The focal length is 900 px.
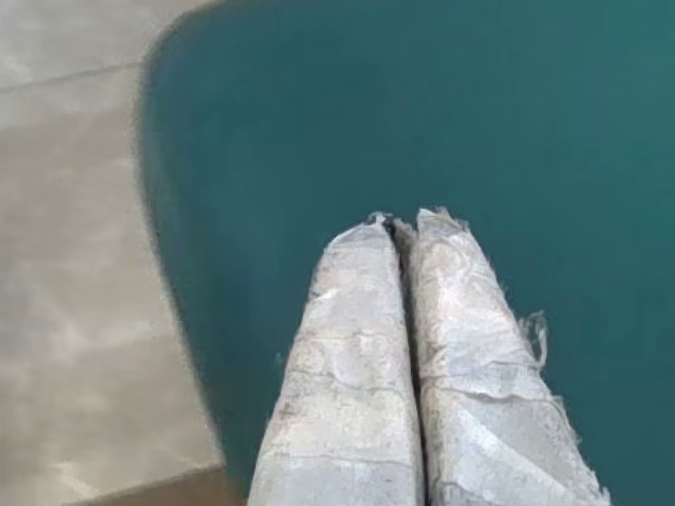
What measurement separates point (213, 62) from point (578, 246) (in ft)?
0.490

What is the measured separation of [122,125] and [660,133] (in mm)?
974

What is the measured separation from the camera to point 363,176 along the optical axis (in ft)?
0.935

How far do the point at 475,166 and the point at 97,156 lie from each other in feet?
3.070

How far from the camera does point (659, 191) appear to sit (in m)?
0.276

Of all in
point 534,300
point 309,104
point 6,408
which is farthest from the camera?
point 6,408

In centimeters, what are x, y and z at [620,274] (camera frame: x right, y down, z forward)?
(8.0, 0.6, 25.9)

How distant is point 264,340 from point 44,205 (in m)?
0.905

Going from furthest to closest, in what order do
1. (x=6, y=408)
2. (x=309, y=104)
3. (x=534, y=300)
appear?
1. (x=6, y=408)
2. (x=309, y=104)
3. (x=534, y=300)

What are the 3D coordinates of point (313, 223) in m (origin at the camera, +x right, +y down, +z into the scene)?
(-0.008, -0.009, 0.276)

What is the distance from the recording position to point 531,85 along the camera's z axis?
0.306 metres

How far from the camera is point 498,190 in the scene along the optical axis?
0.911ft

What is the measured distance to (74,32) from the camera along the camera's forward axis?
4.262ft

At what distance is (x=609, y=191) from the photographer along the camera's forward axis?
0.277 m

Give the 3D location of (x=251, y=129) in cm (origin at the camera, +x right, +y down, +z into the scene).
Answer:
(-3.0, -4.2, 30.8)

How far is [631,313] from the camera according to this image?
252 millimetres

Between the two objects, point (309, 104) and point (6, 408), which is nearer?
point (309, 104)

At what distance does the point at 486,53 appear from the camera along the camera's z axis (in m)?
0.317

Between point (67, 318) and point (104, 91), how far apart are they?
37.1 cm

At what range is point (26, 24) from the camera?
1305mm

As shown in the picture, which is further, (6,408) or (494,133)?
(6,408)

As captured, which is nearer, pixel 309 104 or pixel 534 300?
pixel 534 300

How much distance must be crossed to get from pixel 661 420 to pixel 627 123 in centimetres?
10.5
